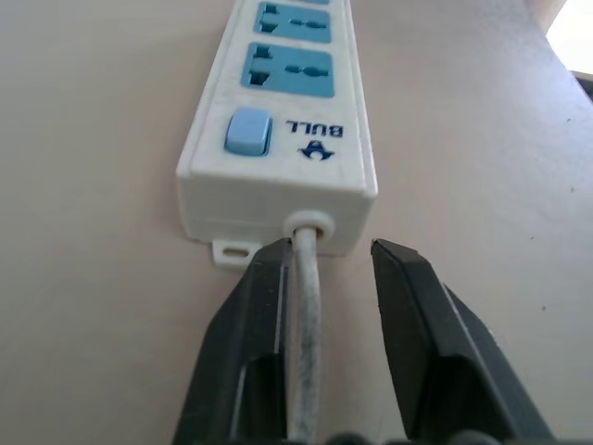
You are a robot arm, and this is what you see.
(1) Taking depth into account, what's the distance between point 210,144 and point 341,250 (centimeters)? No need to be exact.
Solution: Approximately 5 cm
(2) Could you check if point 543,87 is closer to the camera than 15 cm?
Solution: No
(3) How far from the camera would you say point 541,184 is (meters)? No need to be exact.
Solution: Approximately 0.16 m
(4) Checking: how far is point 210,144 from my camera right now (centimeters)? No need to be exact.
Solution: Approximately 10 cm
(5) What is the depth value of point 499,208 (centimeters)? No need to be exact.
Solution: Approximately 15 cm
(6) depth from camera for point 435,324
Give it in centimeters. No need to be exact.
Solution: Approximately 6 cm
